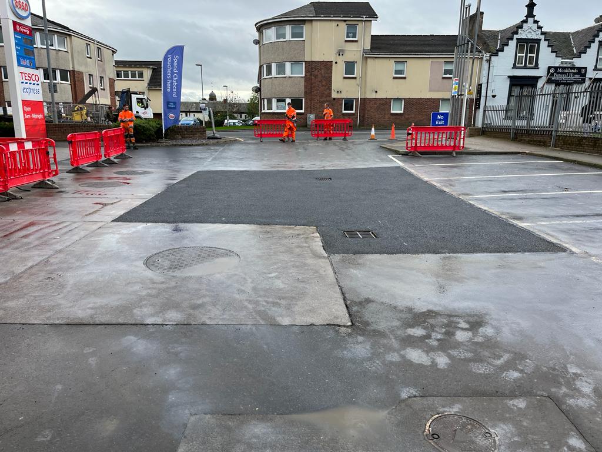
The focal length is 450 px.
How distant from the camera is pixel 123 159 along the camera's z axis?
16953mm

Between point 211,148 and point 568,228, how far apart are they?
17.2 meters

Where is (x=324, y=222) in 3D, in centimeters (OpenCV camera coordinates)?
(39, -6, 749)

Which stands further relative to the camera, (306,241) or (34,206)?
(34,206)

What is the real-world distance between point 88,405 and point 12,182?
8298 millimetres

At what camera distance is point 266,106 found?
43.1m

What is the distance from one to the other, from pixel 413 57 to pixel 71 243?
132 ft

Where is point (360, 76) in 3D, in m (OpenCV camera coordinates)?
(5.36, -13.56, 40.75)

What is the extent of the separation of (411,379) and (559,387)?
3.23 ft

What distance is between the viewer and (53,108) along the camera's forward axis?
25375 millimetres

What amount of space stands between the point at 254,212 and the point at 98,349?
192 inches

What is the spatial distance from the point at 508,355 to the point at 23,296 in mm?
4401

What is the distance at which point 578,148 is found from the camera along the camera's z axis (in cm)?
1731

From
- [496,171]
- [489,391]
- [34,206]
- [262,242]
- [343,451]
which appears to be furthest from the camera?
[496,171]

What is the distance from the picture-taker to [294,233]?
265 inches

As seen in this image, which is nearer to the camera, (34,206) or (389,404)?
(389,404)

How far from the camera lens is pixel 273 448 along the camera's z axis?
250 centimetres

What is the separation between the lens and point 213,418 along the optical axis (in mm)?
2738

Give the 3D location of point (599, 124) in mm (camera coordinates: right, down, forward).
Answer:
(10908, -3708, 16438)

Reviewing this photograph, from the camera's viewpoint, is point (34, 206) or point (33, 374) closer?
point (33, 374)

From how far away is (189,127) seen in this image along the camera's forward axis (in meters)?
24.9

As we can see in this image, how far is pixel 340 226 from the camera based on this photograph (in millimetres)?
7246

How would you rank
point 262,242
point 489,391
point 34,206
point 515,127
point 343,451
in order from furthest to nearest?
1. point 515,127
2. point 34,206
3. point 262,242
4. point 489,391
5. point 343,451
